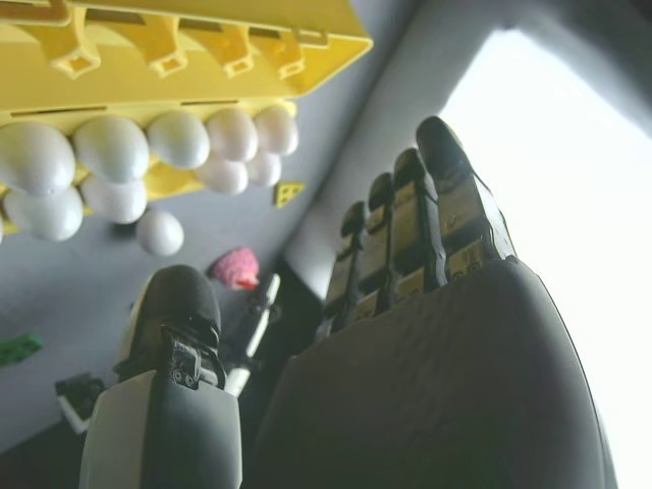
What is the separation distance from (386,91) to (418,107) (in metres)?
0.05

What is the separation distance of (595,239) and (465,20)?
0.865ft

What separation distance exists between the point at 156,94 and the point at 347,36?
12.2 centimetres

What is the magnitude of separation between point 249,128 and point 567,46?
0.29 metres

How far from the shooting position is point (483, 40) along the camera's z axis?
326 mm

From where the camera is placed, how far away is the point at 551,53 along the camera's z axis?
30.0cm

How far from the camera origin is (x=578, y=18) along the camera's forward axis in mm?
282

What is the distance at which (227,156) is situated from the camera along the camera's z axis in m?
0.25

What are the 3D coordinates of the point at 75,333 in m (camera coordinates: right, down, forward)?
(-0.324, 0.096, 0.392)

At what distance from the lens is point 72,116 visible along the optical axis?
177 mm

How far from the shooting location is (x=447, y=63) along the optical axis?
35.3cm

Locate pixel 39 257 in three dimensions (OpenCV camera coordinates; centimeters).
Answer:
(-25.5, 0.3, 27.1)

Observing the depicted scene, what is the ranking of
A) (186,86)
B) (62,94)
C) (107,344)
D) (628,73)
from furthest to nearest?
1. (107,344)
2. (628,73)
3. (186,86)
4. (62,94)

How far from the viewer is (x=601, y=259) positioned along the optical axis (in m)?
0.35

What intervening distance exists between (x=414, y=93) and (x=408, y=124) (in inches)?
1.39

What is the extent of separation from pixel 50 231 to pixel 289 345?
2.068 ft

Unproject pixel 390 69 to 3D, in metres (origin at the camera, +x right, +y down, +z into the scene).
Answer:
(0.054, -0.218, 0.391)

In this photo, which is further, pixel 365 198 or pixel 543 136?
pixel 365 198

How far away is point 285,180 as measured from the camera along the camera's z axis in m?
0.44

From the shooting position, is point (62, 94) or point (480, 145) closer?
point (62, 94)

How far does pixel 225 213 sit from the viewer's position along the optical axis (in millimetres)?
405

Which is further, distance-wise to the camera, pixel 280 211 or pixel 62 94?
pixel 280 211

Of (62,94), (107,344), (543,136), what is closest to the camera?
(62,94)
